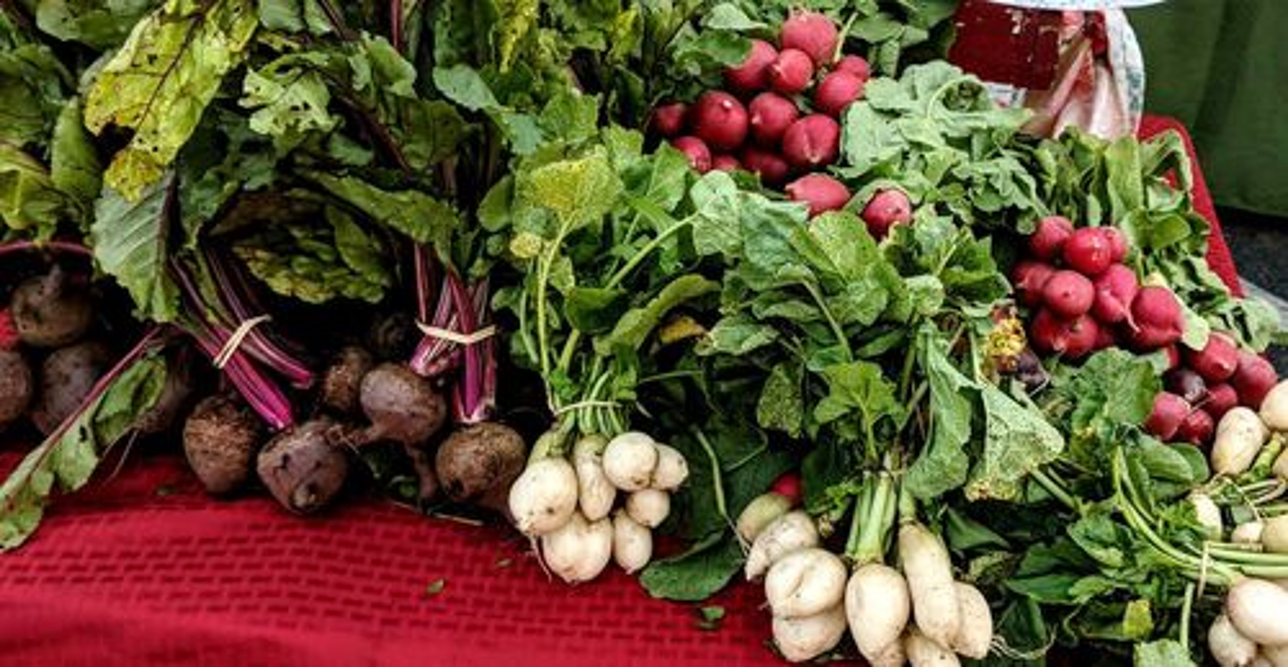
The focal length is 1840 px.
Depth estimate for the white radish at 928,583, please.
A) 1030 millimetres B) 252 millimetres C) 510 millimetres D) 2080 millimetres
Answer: A
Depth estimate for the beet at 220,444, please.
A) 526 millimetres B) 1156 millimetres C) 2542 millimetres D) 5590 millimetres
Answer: B
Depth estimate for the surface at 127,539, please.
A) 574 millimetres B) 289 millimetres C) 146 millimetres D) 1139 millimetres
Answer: D
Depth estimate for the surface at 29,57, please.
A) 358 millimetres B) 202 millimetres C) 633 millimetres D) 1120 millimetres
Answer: D
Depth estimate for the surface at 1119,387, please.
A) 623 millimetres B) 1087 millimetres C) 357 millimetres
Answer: B
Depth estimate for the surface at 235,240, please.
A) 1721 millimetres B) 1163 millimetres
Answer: B
